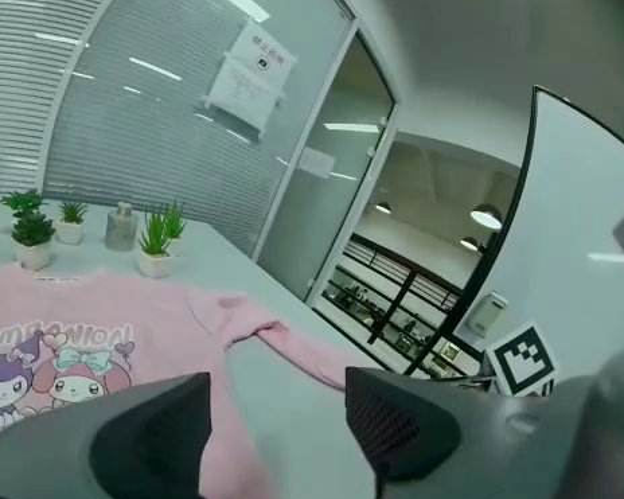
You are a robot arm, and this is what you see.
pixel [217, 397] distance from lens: 16 centimeters
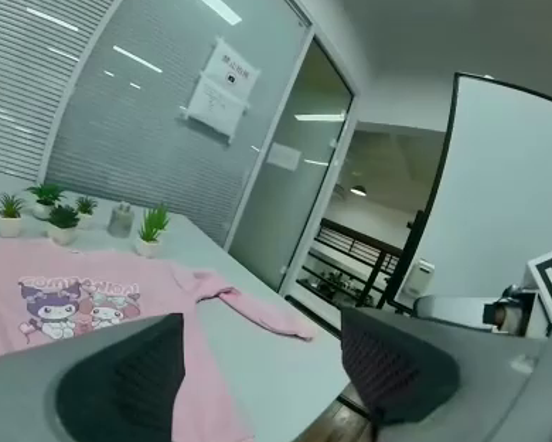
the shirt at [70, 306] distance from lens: 23 centimeters
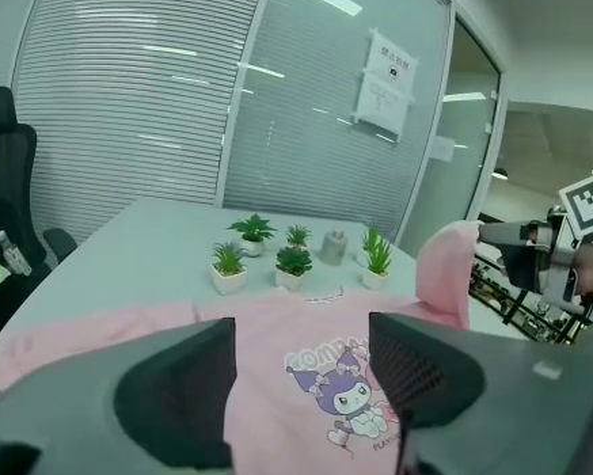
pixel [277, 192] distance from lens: 90 centimeters
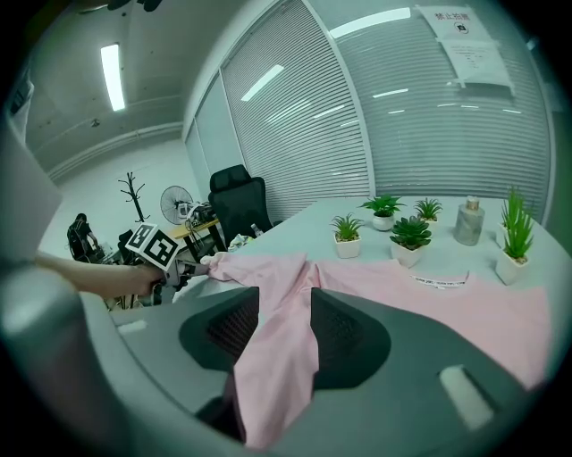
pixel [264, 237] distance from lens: 51 centimeters
